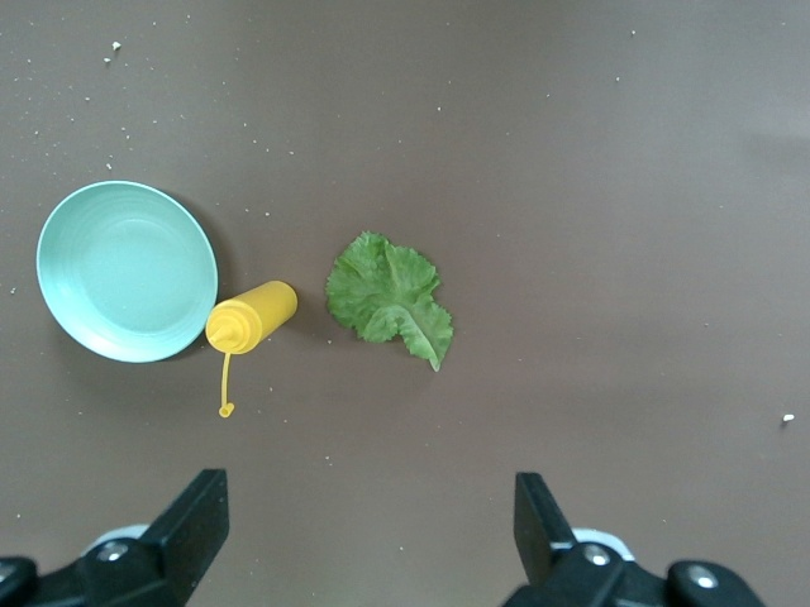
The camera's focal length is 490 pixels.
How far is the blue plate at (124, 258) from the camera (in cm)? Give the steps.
Actual size ≈ 19.6 cm
Edge pixels: (59, 204), (194, 338)
Size in the image = sqrt((194 - 59)^2 + (338 - 204)^2) = 190 px
Depth = focal length * actual size / size in the image = 490 * 19.6 / 190 = 50.5 cm
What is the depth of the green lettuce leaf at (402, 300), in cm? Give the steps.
Actual size ≈ 14.2 cm
Edge pixels: (332, 269), (449, 321)
Size in the image = sqrt((449 - 332)^2 + (321 - 269)^2) = 128 px
Depth = focal length * actual size / size in the image = 490 * 14.2 / 128 = 54.4 cm
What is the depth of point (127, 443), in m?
0.595
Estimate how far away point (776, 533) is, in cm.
59.9
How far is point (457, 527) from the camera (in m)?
0.607
